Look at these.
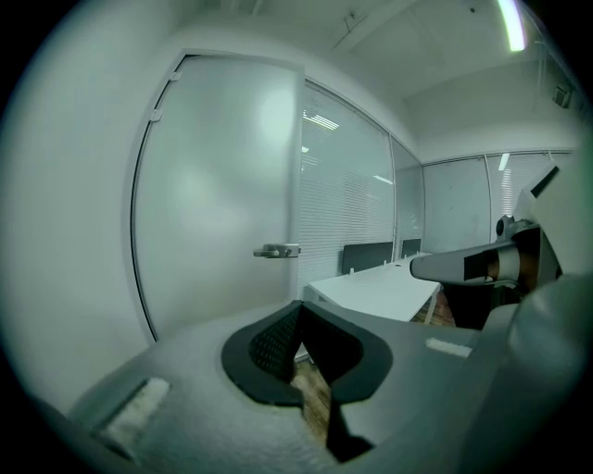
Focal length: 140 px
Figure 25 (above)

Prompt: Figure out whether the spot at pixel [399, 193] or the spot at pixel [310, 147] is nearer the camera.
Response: the spot at pixel [310, 147]

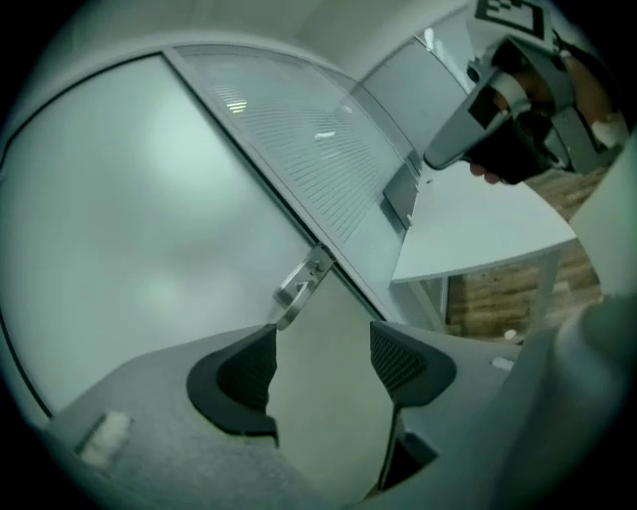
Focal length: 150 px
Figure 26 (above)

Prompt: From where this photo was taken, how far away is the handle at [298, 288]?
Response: 32.0cm

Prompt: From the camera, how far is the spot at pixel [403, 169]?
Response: 88.8cm

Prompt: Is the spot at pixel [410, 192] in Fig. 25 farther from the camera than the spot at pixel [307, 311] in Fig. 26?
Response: yes

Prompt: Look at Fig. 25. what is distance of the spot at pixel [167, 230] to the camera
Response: 52.1cm

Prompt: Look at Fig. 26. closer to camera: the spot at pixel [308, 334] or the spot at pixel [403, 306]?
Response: the spot at pixel [308, 334]

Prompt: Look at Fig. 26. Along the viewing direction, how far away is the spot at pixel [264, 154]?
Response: 35.3cm

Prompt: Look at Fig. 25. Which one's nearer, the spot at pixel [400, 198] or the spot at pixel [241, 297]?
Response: the spot at pixel [241, 297]

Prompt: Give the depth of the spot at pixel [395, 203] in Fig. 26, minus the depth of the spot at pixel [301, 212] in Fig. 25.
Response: -20.4cm

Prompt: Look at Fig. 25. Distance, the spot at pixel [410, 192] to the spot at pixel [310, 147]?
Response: 161.8cm

